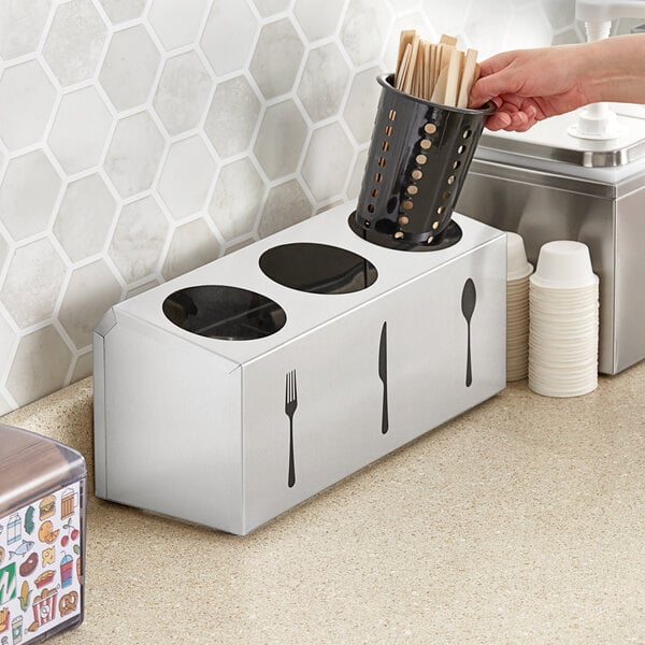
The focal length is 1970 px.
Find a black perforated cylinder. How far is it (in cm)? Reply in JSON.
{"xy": [414, 169], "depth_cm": 185.2}
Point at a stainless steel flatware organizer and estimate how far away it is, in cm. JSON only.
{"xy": [294, 367], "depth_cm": 174.8}
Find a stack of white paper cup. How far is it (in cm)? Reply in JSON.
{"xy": [563, 321], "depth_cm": 197.0}
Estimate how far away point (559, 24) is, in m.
2.283
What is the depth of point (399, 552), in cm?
174.9
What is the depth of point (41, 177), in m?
1.768
